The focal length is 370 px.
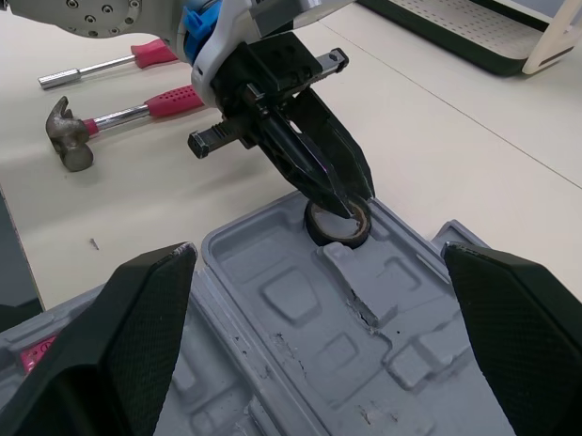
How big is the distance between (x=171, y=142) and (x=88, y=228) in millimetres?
96

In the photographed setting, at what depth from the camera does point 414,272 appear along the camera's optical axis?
22.5 cm

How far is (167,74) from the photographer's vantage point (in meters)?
0.358

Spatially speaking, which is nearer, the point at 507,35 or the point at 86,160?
the point at 86,160

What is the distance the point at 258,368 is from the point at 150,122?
0.755 ft

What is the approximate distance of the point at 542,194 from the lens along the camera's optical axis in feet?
0.971

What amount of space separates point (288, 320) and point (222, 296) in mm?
38

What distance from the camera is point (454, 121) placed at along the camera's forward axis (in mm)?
351

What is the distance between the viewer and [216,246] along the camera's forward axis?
21.5 cm

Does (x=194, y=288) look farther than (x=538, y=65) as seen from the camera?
No

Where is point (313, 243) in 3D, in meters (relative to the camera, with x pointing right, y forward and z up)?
(0.014, 0.233, -0.017)

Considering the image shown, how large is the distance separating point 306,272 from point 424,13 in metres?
0.406

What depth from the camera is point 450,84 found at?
0.399 m

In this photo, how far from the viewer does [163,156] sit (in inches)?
11.16

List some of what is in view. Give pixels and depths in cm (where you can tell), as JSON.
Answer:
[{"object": "pink-handled driver", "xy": [142, 57], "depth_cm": 35.5}, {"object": "case floor", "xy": [336, 220]}, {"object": "hammer", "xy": [133, 114], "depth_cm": 29.8}]

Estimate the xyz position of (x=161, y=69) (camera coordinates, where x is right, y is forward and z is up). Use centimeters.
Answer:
(-12.9, 36.4, 14.8)

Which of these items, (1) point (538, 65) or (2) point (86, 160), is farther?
(1) point (538, 65)

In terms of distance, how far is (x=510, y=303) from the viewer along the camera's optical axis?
0.237ft
